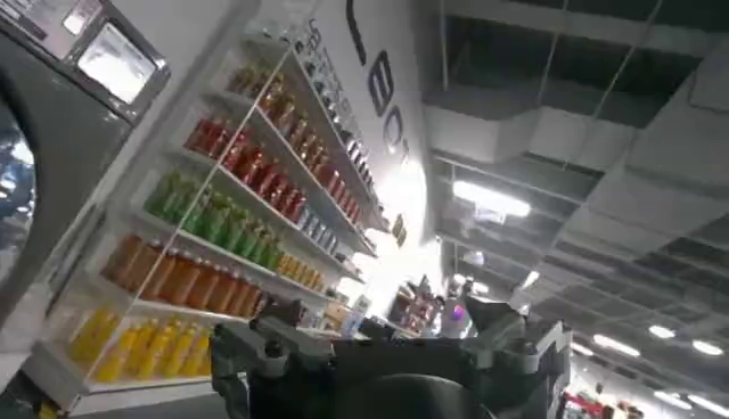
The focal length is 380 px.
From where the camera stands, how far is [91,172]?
2.135ft

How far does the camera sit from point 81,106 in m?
0.595

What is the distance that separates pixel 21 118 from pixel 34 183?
0.101 meters

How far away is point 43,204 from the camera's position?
0.599 meters

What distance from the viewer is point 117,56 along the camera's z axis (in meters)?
0.620

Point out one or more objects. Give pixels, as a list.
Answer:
- shelves (229, 218)

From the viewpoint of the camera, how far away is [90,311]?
1528 millimetres

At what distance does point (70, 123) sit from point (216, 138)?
1165 mm

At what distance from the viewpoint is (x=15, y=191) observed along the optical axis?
55.4cm

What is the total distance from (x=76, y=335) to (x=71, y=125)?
1292mm

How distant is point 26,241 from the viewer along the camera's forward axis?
0.597 m

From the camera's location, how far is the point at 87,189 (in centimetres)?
65.6

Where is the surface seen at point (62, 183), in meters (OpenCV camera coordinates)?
(-0.504, -0.054, 0.613)

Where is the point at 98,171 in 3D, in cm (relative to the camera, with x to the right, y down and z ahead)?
(-48.0, -8.1, 66.3)

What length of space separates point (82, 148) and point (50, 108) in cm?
7.9
